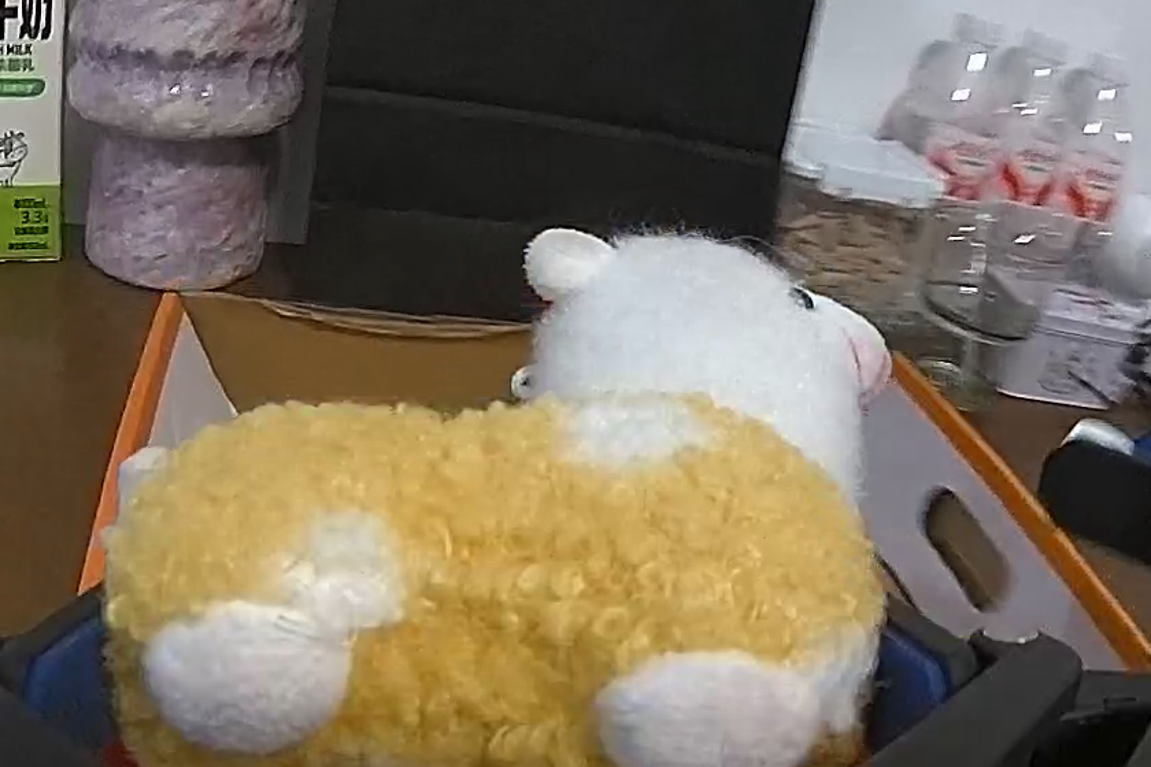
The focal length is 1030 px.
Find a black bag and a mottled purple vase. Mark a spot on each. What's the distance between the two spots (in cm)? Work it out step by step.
Black bag: at (569, 11), depth ≈ 51.7 cm
Mottled purple vase: at (192, 65), depth ≈ 49.6 cm
Offset in the image plane ≈ 19.5 cm
Depth offset = 51.7 - 49.6 = 2.1 cm
Total distance = sqrt(offset in the image plane^2 + depth offset^2) = sqrt(19.5^2 + 2.1^2) = 19.6 cm
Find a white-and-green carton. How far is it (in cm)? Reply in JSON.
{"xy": [2, 65], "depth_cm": 51.3}
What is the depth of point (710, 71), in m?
0.529
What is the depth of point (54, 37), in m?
0.517
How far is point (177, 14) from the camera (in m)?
0.483
